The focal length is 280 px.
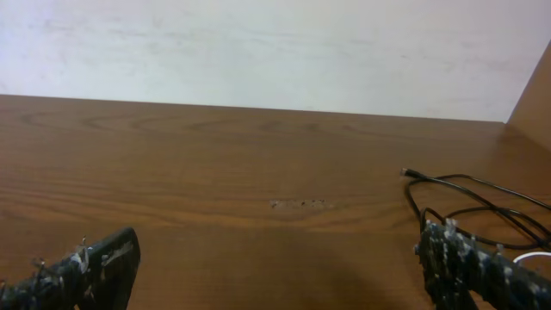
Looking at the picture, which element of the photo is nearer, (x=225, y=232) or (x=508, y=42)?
(x=225, y=232)

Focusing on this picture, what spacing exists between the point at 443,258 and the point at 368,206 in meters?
0.305

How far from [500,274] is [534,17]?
2.329 feet

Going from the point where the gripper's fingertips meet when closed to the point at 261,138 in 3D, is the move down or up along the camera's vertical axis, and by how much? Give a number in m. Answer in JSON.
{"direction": "up", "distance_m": 0.063}

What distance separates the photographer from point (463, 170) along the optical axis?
1.506 ft

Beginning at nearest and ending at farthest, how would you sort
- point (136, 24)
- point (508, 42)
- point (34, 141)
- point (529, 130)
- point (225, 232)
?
point (225, 232)
point (34, 141)
point (136, 24)
point (508, 42)
point (529, 130)

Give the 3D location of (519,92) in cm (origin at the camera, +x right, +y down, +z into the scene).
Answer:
(54.1, -13.4, 60.6)

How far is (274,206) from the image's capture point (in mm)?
357

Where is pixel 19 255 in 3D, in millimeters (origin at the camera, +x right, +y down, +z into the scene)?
(-249, 100, 272)

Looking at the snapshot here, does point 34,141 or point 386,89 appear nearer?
point 34,141

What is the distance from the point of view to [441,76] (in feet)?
1.916

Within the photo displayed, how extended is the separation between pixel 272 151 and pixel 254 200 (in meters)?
0.122

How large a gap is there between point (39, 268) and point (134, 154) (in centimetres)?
20.2

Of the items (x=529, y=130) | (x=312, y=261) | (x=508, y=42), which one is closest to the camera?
(x=312, y=261)

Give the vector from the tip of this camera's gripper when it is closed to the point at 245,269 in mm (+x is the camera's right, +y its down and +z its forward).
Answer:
(-27, 80, 183)

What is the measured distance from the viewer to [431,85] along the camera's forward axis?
23.41 inches

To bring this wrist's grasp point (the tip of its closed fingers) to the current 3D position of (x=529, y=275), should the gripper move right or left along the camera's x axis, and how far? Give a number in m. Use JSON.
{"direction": "right", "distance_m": 0.054}

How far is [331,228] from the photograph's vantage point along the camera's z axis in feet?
1.088

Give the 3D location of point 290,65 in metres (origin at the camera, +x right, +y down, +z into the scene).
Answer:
(0.035, -0.179, 0.564)

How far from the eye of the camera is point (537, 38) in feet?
1.803

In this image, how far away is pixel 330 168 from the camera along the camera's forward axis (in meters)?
0.438

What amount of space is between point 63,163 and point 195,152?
7.34 inches

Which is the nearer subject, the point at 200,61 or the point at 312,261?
the point at 312,261

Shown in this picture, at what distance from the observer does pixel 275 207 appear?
0.354 m

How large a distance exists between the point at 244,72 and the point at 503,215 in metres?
0.484

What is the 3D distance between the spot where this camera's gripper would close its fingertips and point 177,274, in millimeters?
211

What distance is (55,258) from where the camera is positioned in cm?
27.1
